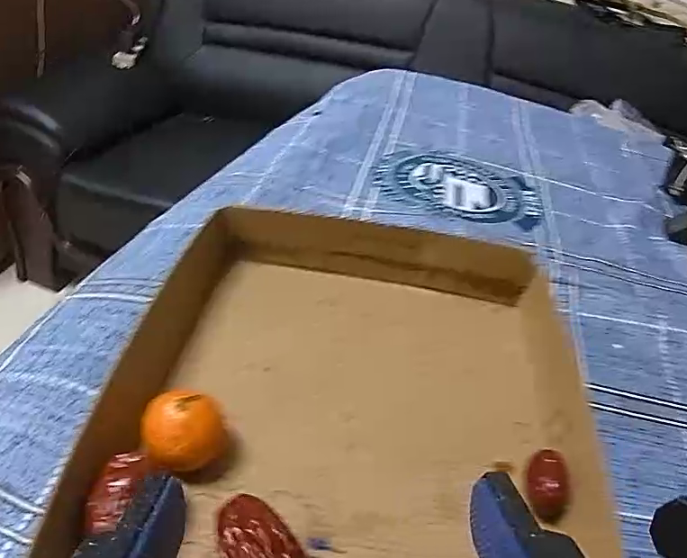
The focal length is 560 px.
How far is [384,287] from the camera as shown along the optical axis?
0.345 m

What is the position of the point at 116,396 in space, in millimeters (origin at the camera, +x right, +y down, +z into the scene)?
(-95, 48, 214)

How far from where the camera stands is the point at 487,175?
20.31 inches

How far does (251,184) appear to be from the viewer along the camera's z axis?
423 millimetres

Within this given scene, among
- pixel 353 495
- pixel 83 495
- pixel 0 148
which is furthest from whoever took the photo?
pixel 0 148

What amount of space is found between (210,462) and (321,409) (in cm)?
6.1

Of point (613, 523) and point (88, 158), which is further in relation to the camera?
point (88, 158)

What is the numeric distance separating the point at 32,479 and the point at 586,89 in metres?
1.409

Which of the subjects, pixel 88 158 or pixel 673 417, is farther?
pixel 88 158

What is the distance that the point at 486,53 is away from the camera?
4.251ft

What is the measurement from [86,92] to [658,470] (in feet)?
4.792

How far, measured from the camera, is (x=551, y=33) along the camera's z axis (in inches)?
48.96

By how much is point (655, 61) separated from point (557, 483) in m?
1.378

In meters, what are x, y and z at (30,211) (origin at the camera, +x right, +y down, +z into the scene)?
(-0.828, -0.199, 1.300)

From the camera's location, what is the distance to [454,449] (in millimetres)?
248

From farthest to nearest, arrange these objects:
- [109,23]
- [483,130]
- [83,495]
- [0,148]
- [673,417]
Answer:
[109,23] > [0,148] > [483,130] > [673,417] > [83,495]

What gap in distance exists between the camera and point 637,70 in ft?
3.949

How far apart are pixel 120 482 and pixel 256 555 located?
0.057 m

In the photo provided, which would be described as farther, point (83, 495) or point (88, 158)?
point (88, 158)

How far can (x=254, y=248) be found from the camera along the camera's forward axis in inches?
13.71

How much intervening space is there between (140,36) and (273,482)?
163.5 centimetres

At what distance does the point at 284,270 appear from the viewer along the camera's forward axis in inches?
13.65

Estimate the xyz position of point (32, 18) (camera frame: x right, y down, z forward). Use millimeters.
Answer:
(-814, -721, 1194)
